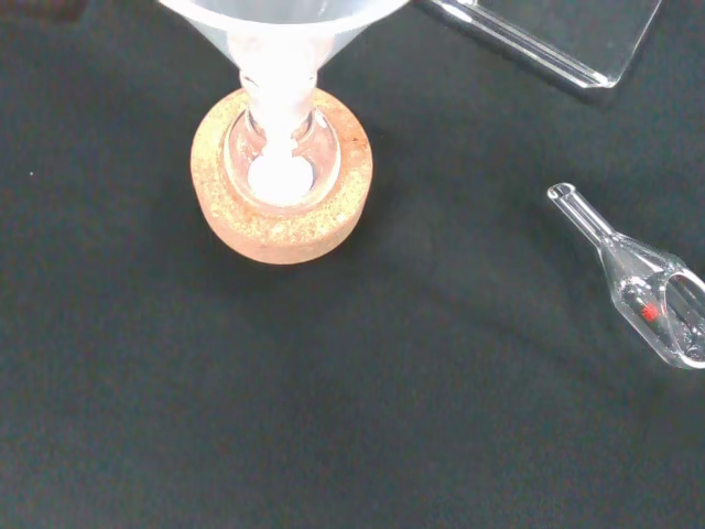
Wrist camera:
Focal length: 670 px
Q: What's the depth to point (570, 69) (mm)? Number only.
A: 360
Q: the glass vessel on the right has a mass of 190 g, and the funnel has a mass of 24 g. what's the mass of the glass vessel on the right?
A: 190 g
Q: Can you tell how far the point near (279, 164) is from the camera (mm)? Number only.
A: 287
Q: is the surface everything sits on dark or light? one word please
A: dark
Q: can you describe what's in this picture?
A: a plastic funnel stands over a round cork ring on a dark surface, with something white in the middle of the ring. a clear glass vessel with a narrow neck and an open end lies at the right edge. part of a clear dish or tray shows in the top right corner.
Q: distance between point (76, 41) and the point near (279, 164) (mm)? Number only.
A: 131
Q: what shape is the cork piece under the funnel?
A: it's a thick round ring.
